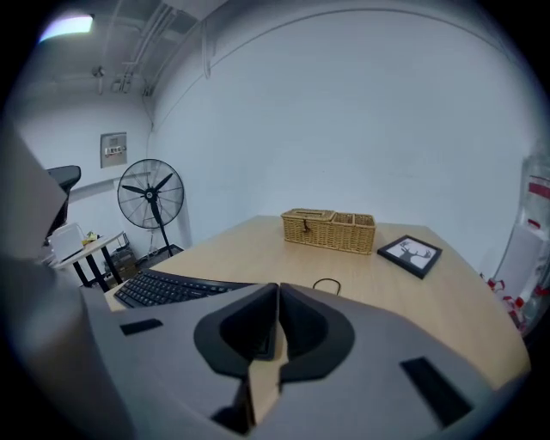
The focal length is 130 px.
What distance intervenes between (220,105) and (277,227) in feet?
3.365

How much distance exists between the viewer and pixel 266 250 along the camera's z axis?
41.4 centimetres

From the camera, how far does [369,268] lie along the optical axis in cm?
26.9

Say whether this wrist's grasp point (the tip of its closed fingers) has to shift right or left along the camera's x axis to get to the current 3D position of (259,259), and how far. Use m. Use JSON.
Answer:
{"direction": "left", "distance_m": 0.044}

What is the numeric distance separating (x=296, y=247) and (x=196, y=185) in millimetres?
1227

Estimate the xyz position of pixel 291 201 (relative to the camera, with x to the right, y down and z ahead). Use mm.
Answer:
(82, -103, 733)

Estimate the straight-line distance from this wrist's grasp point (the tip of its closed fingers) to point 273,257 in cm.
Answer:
27.4

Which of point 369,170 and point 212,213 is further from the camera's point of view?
point 212,213

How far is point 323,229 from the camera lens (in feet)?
1.239

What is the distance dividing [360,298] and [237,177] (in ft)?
3.032

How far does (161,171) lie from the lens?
1.105 m

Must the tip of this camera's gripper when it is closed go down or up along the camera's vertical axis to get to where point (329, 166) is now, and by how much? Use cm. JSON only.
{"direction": "up", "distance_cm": 31.6}

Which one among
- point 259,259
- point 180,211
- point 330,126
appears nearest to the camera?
point 259,259

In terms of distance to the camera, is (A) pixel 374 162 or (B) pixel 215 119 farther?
(B) pixel 215 119

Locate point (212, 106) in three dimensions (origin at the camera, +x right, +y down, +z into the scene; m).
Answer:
(-0.527, -0.918, 0.793)

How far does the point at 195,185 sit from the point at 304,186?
1103mm

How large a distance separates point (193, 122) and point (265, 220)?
120.1cm

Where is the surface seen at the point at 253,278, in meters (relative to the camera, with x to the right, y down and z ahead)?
(-0.057, 0.142, 0.297)

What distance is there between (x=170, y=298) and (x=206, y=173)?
3.556 ft

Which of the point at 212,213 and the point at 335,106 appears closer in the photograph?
the point at 335,106

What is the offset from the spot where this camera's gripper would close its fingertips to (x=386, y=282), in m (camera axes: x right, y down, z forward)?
(0.244, 0.084, 0.110)

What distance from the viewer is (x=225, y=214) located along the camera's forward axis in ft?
3.454

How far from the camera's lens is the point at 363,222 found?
386mm

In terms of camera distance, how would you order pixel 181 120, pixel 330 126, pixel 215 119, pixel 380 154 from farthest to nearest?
pixel 181 120 → pixel 215 119 → pixel 330 126 → pixel 380 154

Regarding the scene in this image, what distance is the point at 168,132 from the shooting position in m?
1.214

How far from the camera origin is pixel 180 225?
5.459ft

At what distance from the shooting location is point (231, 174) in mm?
896
